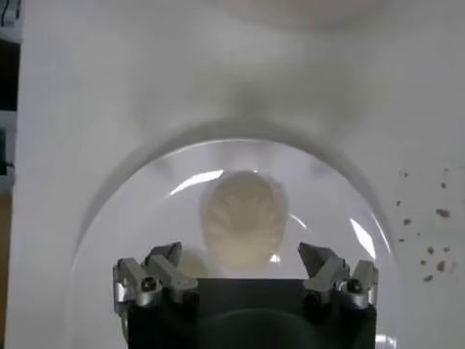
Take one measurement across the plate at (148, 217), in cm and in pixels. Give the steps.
Physical span ≈ 29.7 cm
Edge pixels: (81, 243), (388, 243)
Apparent span = 388 − 81 = 307 px
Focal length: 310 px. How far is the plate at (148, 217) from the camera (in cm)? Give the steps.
Depth = focal length × physical span / apparent span = 310 × 29.7 / 307 = 30.0 cm
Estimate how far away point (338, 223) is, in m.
0.31
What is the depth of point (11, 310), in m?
0.30
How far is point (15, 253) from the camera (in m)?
0.30
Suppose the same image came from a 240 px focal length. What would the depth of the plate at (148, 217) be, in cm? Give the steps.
Depth = focal length × physical span / apparent span = 240 × 29.7 / 307 = 23.2 cm
